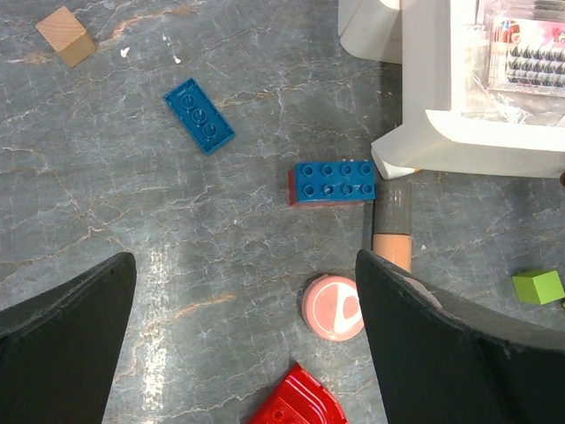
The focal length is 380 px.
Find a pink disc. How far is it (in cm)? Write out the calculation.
Position in the image: (332, 314)
Edge pixels: (324, 276), (337, 340)
Apparent span = sqrt((337 - 324)^2 + (340 - 276)^2) = 65 px
Actual span: about 5.5 cm
Distance from the camera = focal length * actual span / apparent span = 380 * 5.5 / 65 = 32.2 cm
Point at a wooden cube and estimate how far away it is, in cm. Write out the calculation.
Position in the image: (62, 30)
Edge pixels: (53, 47), (81, 24)
Apparent span = sqrt((81 - 53)^2 + (47 - 24)^2) = 36 px
Actual span: about 3.0 cm
Distance from the camera = focal length * actual span / apparent span = 380 * 3.0 / 36 = 31.7 cm
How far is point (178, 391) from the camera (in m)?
0.318
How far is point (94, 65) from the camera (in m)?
0.341
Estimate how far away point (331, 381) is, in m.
0.330
